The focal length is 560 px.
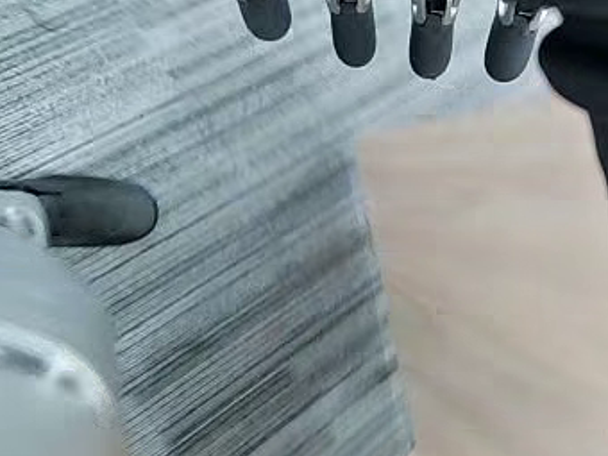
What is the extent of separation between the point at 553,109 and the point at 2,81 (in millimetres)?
488

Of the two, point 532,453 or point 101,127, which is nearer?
point 532,453

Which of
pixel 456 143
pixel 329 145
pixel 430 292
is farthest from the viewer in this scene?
pixel 329 145

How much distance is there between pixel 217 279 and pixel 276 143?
0.516 feet

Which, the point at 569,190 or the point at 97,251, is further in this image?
the point at 97,251

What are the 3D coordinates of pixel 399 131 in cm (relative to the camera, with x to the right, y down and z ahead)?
(8.4, -8.5, 47.9)

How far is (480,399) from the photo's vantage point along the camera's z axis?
483mm

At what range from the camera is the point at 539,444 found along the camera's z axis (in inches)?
16.35

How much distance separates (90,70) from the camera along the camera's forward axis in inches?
22.43

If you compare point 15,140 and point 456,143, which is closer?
point 456,143

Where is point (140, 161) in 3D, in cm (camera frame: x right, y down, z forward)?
(-15.9, -6.7, 58.6)

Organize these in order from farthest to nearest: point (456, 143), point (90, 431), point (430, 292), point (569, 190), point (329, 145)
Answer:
point (329, 145)
point (430, 292)
point (456, 143)
point (569, 190)
point (90, 431)

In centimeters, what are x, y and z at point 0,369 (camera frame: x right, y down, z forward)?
(-8.9, 4.2, 18.6)

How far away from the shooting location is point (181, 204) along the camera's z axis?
1.958 ft

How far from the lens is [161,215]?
0.593m

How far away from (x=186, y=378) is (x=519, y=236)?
0.389 meters

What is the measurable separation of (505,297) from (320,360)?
0.293 m

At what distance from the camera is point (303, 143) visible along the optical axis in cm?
62.3

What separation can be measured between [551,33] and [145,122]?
561 mm

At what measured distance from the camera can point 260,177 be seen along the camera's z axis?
0.614 metres

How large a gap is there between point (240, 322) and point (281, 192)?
0.480ft

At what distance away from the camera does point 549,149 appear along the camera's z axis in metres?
0.309

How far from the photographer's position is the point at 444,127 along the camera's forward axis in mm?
409
